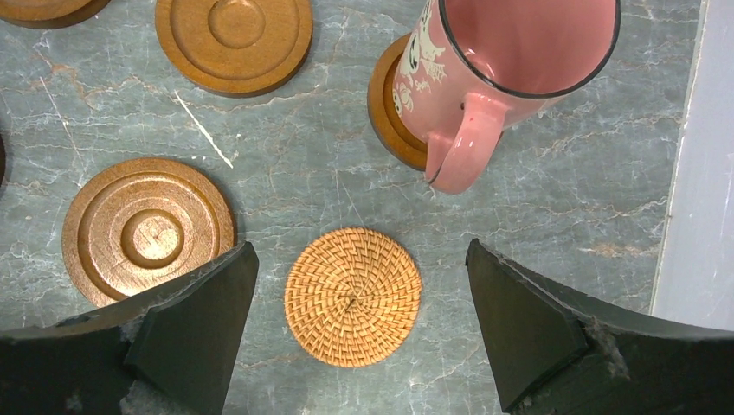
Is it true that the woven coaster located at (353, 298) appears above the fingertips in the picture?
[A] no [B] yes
[A] no

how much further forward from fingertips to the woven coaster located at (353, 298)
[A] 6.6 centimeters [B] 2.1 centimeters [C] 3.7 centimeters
[C] 3.7 centimeters

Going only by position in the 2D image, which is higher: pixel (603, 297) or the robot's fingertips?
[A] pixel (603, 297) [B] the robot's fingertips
[B] the robot's fingertips

